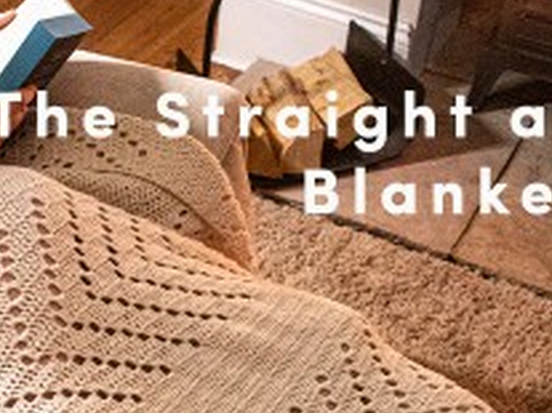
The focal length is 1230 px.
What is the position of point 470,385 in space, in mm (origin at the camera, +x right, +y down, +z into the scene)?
(305, 284, 1993)

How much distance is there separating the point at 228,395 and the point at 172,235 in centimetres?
24

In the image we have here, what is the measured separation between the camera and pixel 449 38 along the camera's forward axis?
286 centimetres

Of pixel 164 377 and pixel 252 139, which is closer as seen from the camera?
pixel 164 377

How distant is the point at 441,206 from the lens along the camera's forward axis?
94.6 inches

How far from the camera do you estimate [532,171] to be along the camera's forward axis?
8.27 feet

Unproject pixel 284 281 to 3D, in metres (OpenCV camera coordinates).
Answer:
(0.01, 0.13, 2.17)

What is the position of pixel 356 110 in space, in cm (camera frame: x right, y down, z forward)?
(15, -18, 241)

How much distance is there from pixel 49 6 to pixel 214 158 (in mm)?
268

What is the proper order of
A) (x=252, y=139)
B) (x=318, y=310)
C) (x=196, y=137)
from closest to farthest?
1. (x=318, y=310)
2. (x=196, y=137)
3. (x=252, y=139)

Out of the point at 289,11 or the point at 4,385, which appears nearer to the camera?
the point at 4,385

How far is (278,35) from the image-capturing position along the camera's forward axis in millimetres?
2774

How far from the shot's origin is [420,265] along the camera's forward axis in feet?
7.38

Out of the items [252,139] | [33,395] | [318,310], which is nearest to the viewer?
[33,395]

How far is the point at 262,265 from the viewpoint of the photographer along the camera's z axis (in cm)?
221

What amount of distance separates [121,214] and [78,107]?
0.25m

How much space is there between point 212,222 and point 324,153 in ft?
3.35

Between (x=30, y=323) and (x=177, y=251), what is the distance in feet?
0.80

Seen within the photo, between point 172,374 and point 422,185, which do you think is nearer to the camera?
point 172,374

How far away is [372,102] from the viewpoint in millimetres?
2459

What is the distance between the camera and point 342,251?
2.26m

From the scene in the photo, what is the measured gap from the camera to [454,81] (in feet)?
9.09

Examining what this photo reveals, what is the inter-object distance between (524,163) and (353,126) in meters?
0.37
